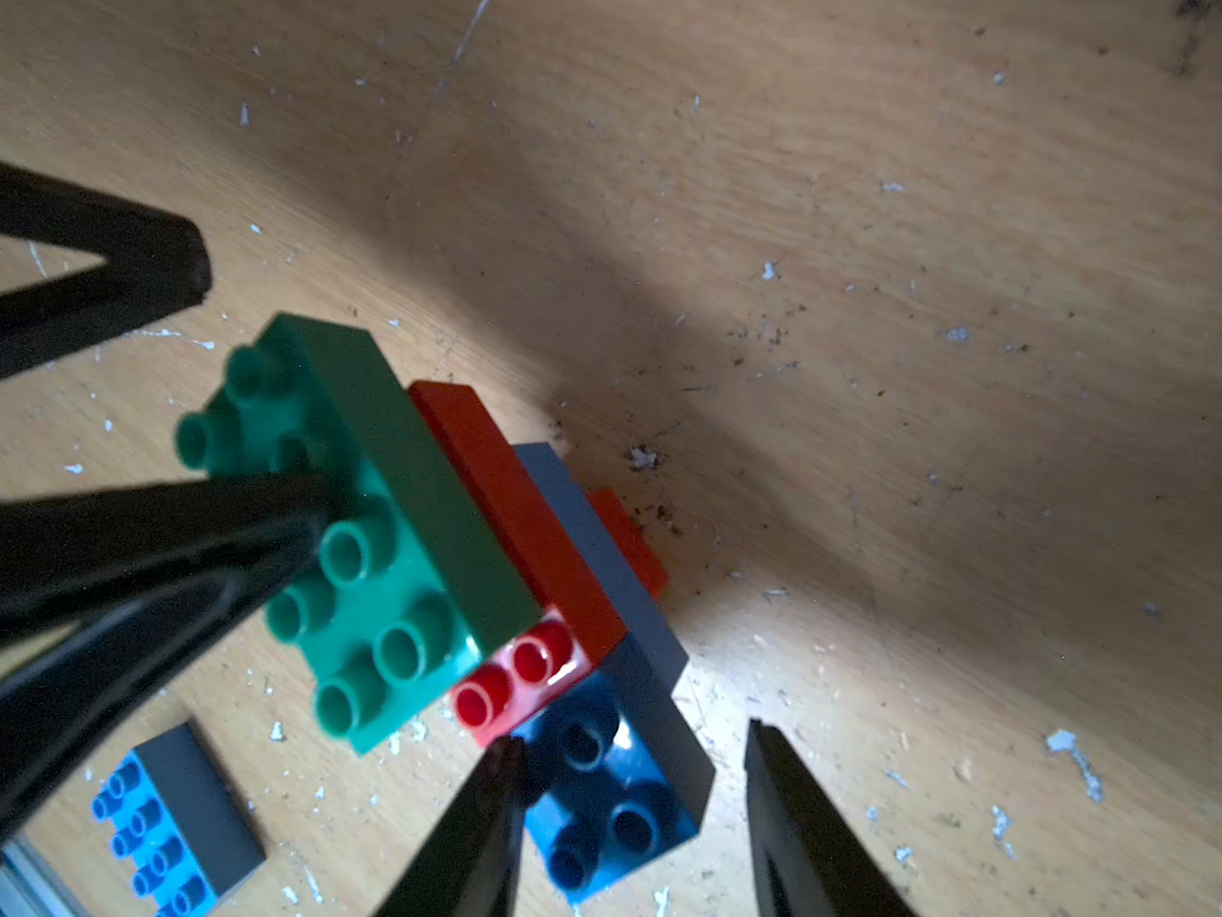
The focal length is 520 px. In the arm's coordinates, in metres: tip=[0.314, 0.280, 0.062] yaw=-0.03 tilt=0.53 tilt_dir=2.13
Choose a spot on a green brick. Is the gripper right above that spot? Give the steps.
Green brick: pixel (413, 598)
Where the gripper would land: (624, 759)
Error right in the image ≈ -0.029 m
Error up in the image ≈ 0.030 m
Image right, in the arm's axes = (cos(yaw), sin(yaw)) = (cos(-0.03), sin(-0.03)) = (1.000, -0.030)
Image up, in the arm's axes = (-sin(yaw), cos(yaw)) = (0.030, 1.000)
Move = error right × image right + error up × image up = -0.029 × (1.000, -0.030) + 0.030 × (0.030, 1.000) = (-0.028, 0.031) m
Goal = tip + move = (0.314, 0.280) + (-0.028, 0.031) = (0.286, 0.311) m
Length of the move = √((-0.028)² + 0.031²) = 0.042 m
Lined up (within 0.02 m)? 0.042 ≥ 0.02, so no
